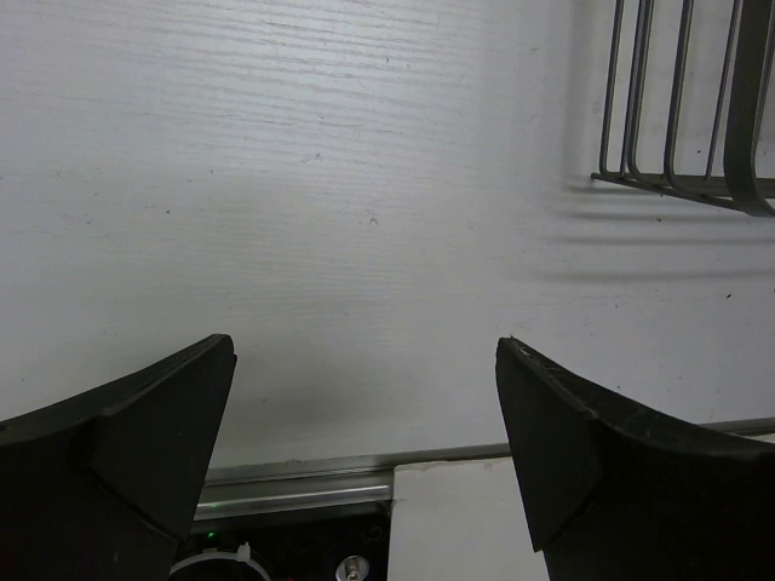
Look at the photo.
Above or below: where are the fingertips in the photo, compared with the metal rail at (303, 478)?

Above

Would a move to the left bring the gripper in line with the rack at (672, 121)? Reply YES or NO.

NO

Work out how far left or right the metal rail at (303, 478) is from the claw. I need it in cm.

Left: 3.7 cm

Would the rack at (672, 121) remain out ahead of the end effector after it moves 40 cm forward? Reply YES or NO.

NO

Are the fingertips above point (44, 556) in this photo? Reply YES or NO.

YES

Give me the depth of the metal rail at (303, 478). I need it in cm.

26.5 cm

